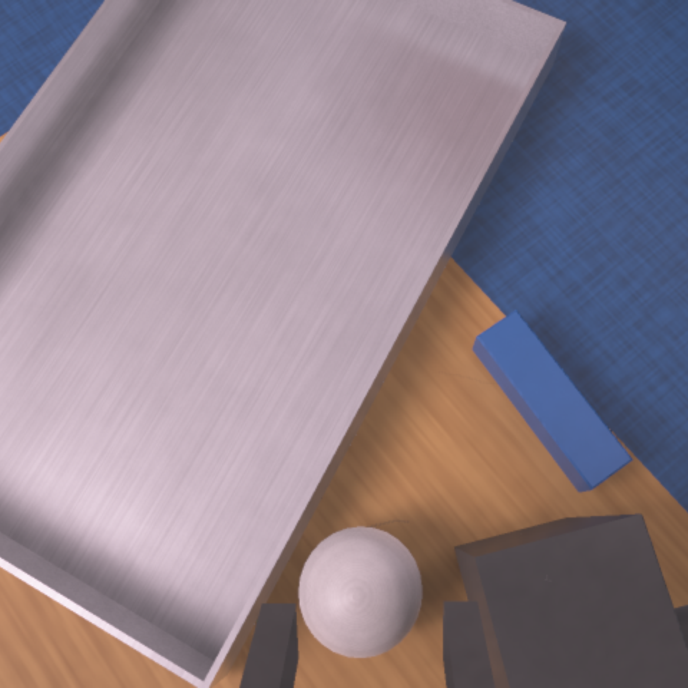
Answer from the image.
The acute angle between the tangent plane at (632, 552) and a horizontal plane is 0 degrees.
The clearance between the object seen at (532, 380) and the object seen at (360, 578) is 7cm.
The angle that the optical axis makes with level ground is 74 degrees.
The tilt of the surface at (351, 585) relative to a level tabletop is 9 degrees.
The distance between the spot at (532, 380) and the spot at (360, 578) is 9cm.
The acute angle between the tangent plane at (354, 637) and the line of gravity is 53 degrees.
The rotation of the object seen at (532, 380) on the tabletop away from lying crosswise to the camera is 57 degrees.
